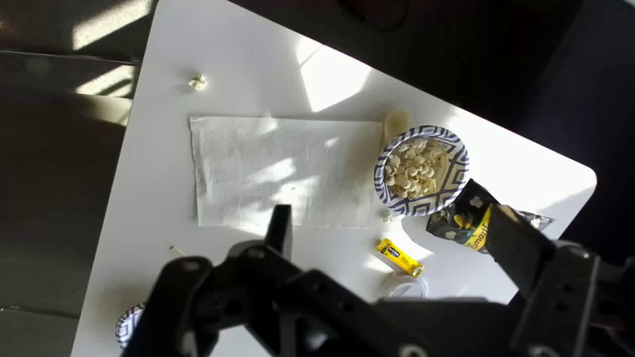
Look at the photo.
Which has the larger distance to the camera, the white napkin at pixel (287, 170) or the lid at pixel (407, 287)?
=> the lid
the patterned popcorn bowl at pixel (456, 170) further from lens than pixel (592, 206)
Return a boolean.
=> false
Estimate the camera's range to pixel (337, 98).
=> ~533 millimeters
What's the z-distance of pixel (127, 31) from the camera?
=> ~1029 millimeters
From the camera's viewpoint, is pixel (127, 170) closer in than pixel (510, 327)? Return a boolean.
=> false
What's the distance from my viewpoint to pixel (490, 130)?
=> ~579 millimeters
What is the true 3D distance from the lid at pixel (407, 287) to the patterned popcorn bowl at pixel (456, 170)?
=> ~250 millimeters
